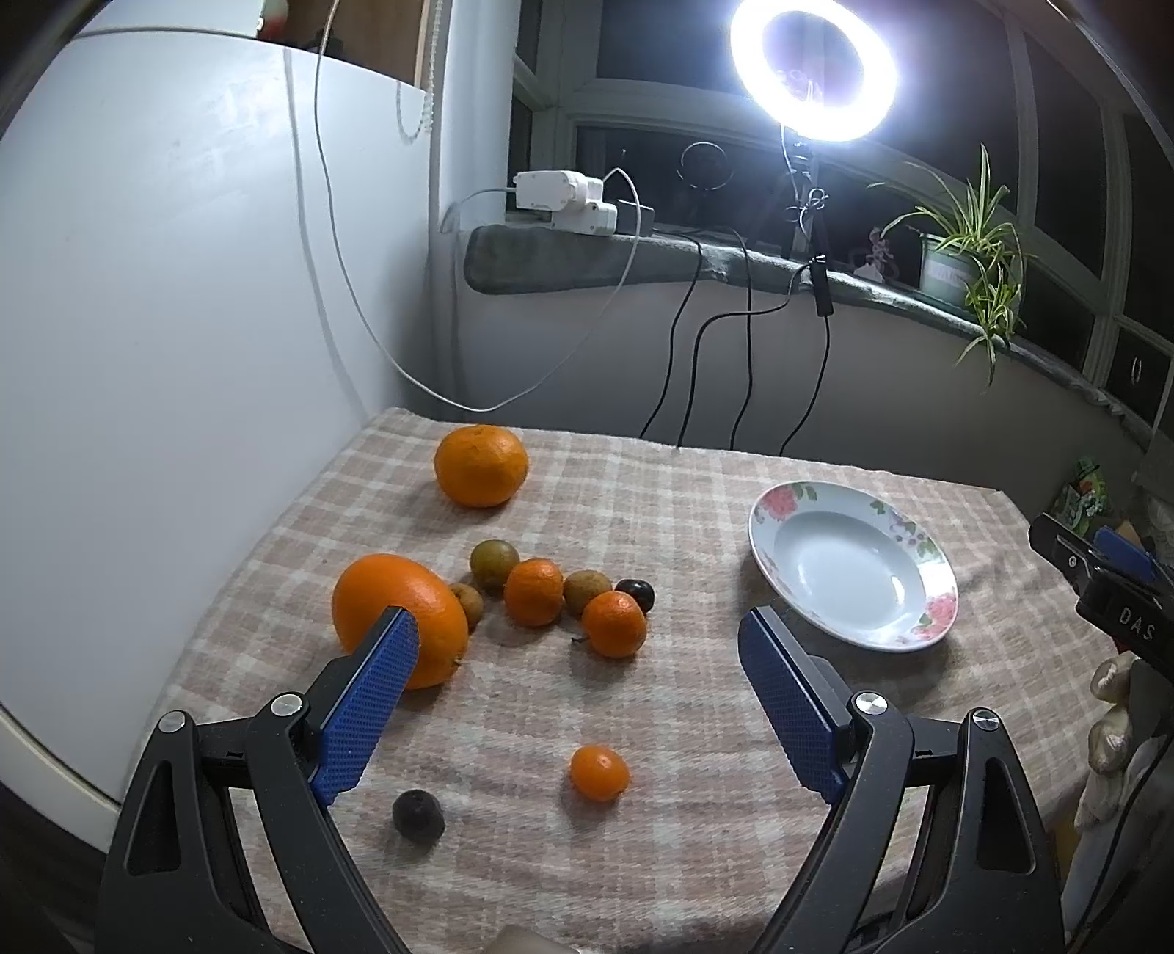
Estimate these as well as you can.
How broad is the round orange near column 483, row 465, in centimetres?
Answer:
Approx. 7 centimetres.
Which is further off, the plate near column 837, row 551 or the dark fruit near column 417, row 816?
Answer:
The plate.
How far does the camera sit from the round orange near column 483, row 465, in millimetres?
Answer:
Approx. 322 millimetres.
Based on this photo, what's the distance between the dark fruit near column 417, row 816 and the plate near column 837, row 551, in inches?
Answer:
Approx. 13 inches.
